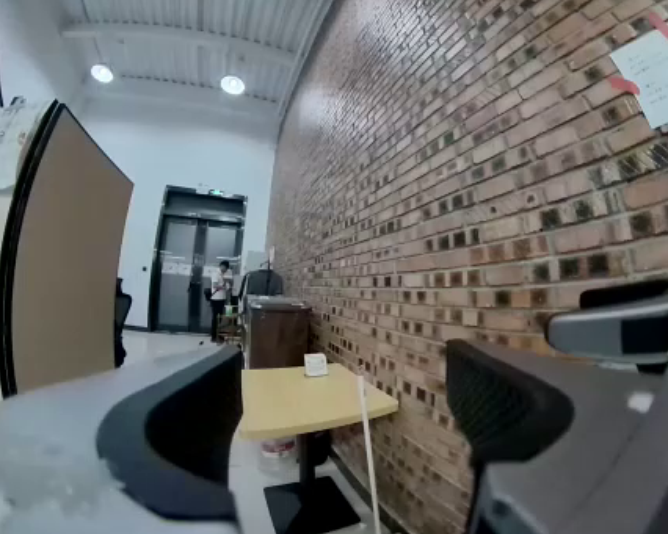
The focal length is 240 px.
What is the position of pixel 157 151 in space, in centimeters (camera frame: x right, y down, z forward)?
(-409.2, -248.6, 427.3)

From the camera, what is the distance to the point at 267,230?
5.093 m

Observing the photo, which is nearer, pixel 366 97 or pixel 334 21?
pixel 366 97

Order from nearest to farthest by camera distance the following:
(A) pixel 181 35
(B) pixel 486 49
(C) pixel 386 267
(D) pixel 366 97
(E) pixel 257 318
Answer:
1. (B) pixel 486 49
2. (C) pixel 386 267
3. (D) pixel 366 97
4. (E) pixel 257 318
5. (A) pixel 181 35

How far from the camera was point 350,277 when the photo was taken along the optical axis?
135.3 cm

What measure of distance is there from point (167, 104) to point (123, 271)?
4.075 meters

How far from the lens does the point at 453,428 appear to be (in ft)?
2.140

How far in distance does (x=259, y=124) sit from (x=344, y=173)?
5.134 metres

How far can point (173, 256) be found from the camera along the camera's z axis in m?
4.630

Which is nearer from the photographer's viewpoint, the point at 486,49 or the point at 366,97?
the point at 486,49

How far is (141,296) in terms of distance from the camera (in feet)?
14.016

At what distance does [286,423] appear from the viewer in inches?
29.25

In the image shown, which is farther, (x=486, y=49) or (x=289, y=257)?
(x=289, y=257)

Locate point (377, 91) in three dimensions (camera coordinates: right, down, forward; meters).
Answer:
(0.244, -0.989, 1.095)

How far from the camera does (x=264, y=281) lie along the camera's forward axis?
2.974 metres

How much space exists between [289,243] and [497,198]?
2569 millimetres

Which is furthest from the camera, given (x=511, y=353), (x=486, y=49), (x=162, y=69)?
(x=162, y=69)

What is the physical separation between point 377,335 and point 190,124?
20.359 feet

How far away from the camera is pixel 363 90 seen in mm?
1257

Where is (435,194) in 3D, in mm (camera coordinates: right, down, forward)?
(358, -247, 763)

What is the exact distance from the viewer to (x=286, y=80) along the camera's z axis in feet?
14.124

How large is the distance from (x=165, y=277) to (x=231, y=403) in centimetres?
571.3

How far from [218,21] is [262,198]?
12.550 ft
